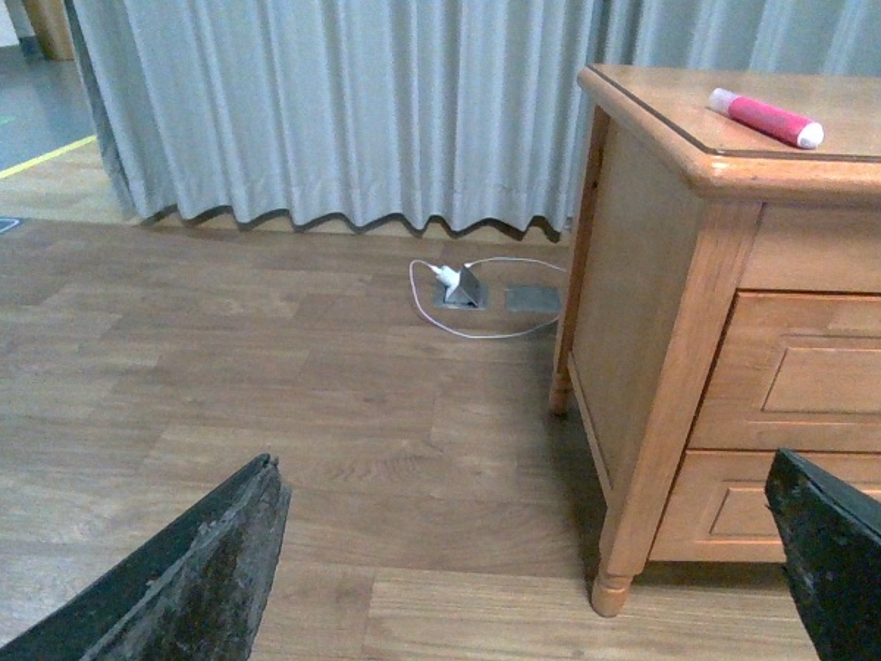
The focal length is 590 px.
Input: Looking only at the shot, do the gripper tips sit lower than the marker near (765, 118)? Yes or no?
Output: Yes
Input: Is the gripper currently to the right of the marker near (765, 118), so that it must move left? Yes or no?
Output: No
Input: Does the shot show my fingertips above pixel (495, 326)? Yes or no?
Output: No
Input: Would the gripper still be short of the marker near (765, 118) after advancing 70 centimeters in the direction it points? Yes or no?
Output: No
